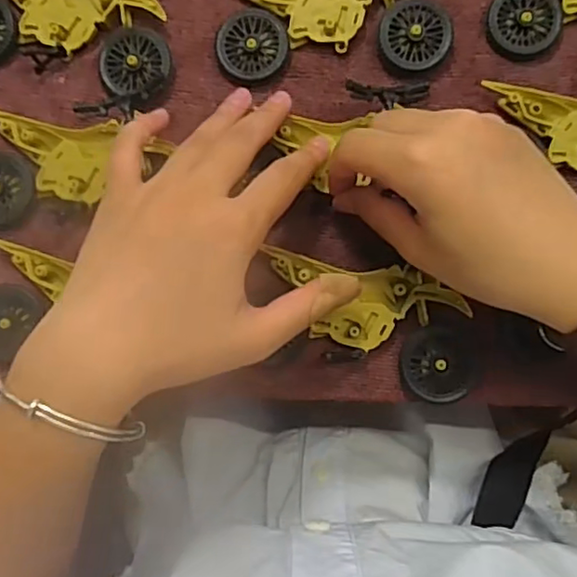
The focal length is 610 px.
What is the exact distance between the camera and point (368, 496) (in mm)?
361

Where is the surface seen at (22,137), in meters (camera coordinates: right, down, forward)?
(-0.134, -0.077, 0.312)

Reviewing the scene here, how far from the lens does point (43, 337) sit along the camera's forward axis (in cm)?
23.8

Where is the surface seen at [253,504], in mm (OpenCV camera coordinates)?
(-20, 126, 357)

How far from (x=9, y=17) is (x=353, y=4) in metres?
0.177

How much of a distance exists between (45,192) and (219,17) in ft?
0.425

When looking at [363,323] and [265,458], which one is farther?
[265,458]

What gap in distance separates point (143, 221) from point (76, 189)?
8.1cm

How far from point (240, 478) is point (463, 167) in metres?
0.229

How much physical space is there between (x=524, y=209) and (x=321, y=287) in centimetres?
8.9

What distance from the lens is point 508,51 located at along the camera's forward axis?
0.314 m

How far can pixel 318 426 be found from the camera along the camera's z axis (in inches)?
15.34

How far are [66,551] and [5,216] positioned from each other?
0.165m

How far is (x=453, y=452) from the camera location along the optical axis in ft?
1.174

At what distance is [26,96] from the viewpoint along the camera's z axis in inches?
12.73

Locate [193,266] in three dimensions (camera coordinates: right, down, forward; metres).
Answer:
(-0.037, -0.009, 0.242)

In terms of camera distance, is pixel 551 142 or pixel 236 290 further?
pixel 551 142

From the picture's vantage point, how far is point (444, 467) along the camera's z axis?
353 mm

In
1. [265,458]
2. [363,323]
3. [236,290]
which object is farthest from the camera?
[265,458]

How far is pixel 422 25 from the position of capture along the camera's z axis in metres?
0.309

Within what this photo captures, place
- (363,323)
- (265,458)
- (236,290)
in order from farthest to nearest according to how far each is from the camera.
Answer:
(265,458) > (363,323) > (236,290)

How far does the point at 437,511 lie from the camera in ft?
1.121
